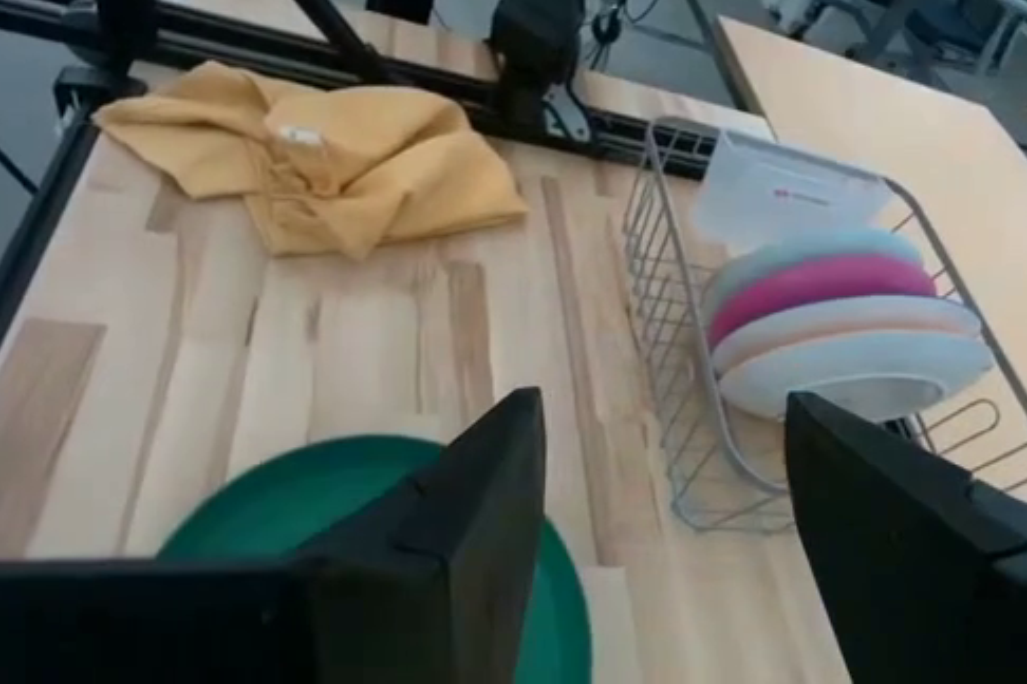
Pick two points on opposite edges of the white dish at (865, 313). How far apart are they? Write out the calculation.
Real size: about 18.5 cm
Opposite edges: (716, 346), (965, 307)
Size in pixels = sqrt((965 - 716)^2 + (346 - 307)^2) = 252 px
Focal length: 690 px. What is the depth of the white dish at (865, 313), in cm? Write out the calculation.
Distance from the camera = focal length * real size / size in pixels = 690 * 18.5 / 252 = 50.7 cm
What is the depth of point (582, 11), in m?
0.709
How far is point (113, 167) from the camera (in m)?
0.551
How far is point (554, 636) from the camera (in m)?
0.442
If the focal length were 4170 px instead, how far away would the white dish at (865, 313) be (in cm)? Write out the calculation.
Distance from the camera = focal length * real size / size in pixels = 4170 * 18.5 / 252 = 306.1 cm
